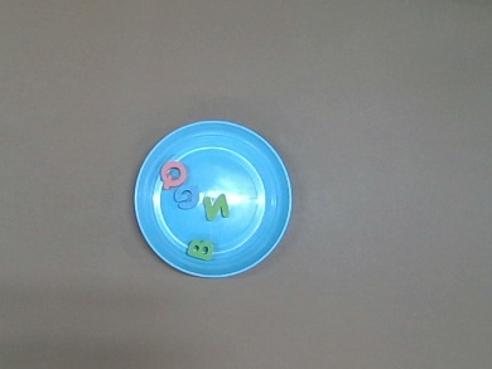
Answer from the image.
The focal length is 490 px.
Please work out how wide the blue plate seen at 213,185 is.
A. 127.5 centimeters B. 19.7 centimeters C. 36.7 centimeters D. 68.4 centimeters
B. 19.7 centimeters
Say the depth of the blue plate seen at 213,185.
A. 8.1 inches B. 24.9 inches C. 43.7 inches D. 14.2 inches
B. 24.9 inches
